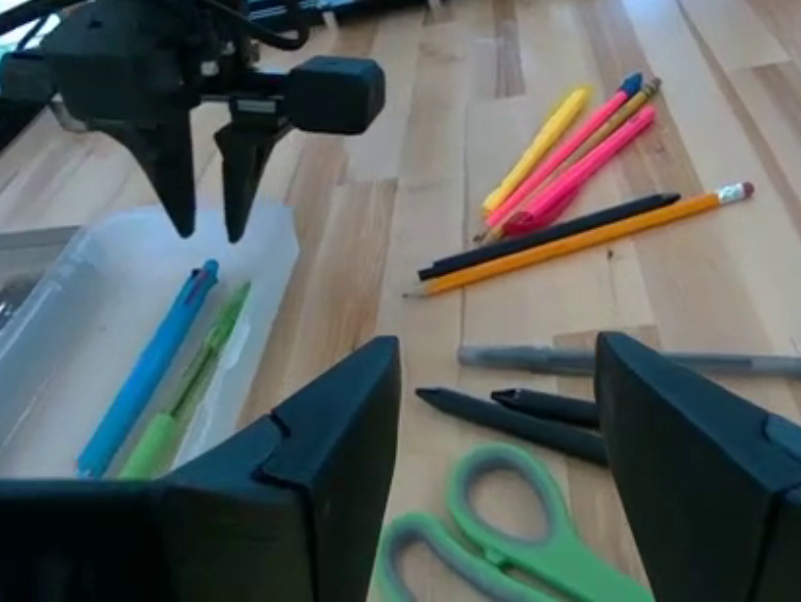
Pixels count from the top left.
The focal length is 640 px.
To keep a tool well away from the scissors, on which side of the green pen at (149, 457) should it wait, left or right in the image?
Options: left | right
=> left
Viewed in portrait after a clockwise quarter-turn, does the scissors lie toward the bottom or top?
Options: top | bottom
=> bottom
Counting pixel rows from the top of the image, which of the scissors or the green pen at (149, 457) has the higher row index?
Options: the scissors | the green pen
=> the scissors
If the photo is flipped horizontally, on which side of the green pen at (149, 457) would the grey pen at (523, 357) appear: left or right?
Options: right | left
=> left
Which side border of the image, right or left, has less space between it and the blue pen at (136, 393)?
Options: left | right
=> left
